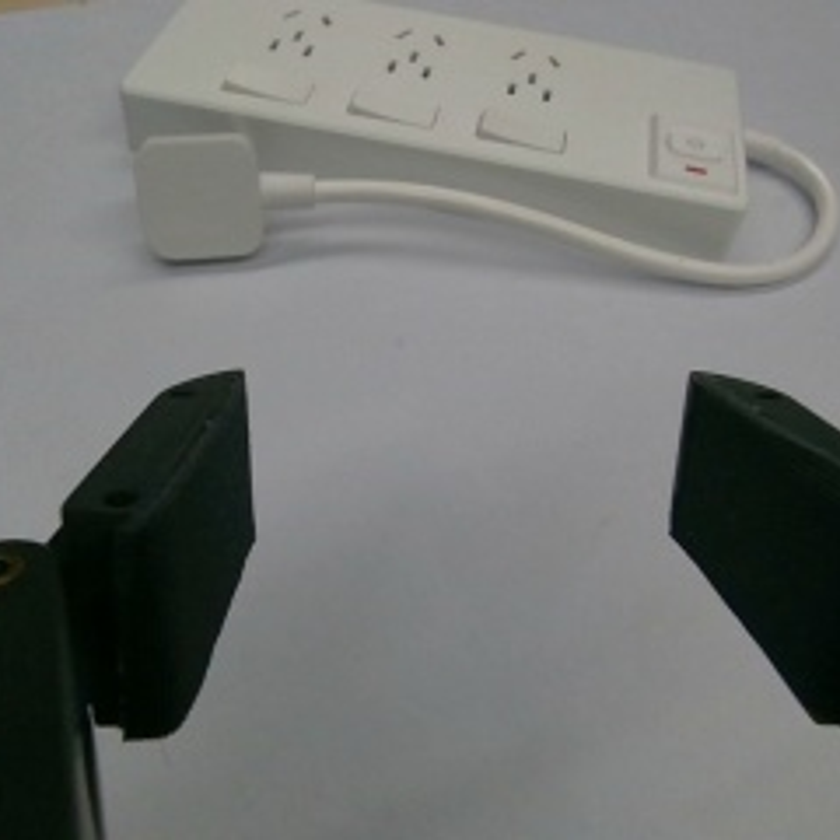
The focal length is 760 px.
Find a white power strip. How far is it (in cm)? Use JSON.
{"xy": [442, 96], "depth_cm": 26.6}
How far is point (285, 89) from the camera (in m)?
0.259
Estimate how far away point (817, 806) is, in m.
0.164
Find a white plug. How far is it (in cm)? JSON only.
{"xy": [201, 197], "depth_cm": 22.9}
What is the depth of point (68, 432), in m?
0.205
